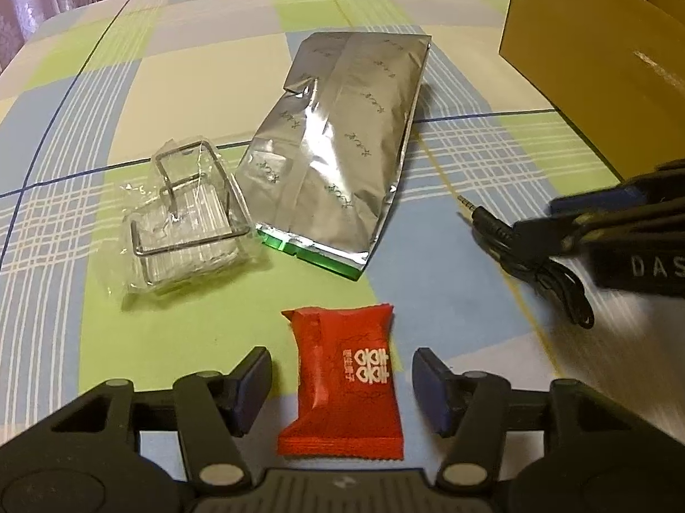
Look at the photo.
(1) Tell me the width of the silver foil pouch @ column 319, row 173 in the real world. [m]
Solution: 0.077
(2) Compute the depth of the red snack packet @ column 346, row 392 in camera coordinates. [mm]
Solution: 142
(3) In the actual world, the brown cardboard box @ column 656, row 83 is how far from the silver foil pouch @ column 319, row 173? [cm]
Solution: 22.7
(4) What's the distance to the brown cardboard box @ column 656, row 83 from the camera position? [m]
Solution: 0.197
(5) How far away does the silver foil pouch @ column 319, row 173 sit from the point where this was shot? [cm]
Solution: 20.4
